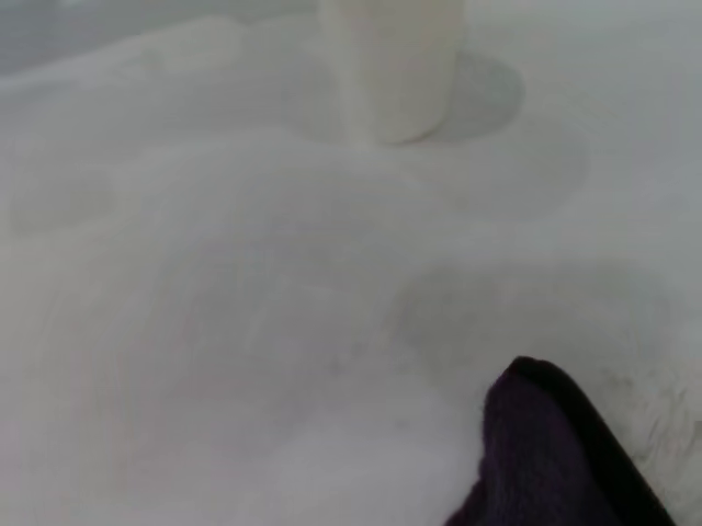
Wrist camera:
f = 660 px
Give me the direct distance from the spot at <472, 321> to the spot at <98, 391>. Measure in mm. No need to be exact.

142 mm

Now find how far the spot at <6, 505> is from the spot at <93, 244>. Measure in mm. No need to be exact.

111 mm

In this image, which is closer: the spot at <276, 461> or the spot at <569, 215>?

the spot at <276, 461>

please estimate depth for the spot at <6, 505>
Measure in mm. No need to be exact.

224 mm

